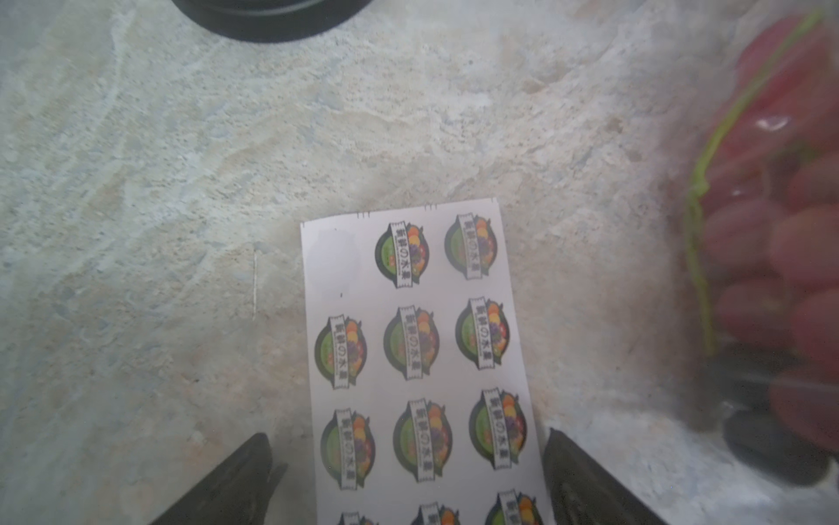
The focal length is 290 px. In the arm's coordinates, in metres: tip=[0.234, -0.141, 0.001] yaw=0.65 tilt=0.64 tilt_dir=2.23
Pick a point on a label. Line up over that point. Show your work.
Label: at (502, 458)
Going straight down, the gripper lands at: (407, 441)
Offset right in the image ~ 0.029 m
Offset up in the image ~ -0.003 m
Image right, in the arm's axes = (cos(yaw), sin(yaw)) = (cos(0.65), sin(0.65)) = (0.796, 0.605)
Image up, in the arm's axes = (-sin(yaw), cos(yaw)) = (-0.605, 0.796)
Move = offset right * image right + offset up * image up = 0.029 * (0.796, 0.605) + (-0.003) * (-0.605, 0.796) = (0.025, 0.015) m
Target = tip + move = (0.234, -0.141) + (0.025, 0.015) = (0.259, -0.126) m
Length of the move = sqrt(0.025**2 + 0.015**2) = 0.029 m
Lined up before moving (within 0.02 m)? 0.029 >= 0.02, so no
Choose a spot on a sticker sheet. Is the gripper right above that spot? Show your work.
Sticker sheet: at (426, 447)
Going straight down, the gripper lands at: (407, 441)
Offset right in the image ~ 0.005 m
Offset up in the image ~ 0.000 m
Image right, in the arm's axes = (cos(yaw), sin(yaw)) = (cos(0.65), sin(0.65)) = (0.796, 0.605)
Image up, in the arm's axes = (-sin(yaw), cos(yaw)) = (-0.605, 0.796)
Move = offset right * image right + offset up * image up = 0.005 * (0.796, 0.605) + 0.000 * (-0.605, 0.796) = (0.004, 0.003) m
Target = tip + move = (0.234, -0.141) + (0.004, 0.003) = (0.238, -0.138) m
Length of the move = sqrt(0.004**2 + 0.003**2) = 0.005 m
Lined up (within 0.02 m)? 0.005 < 0.02, so yes
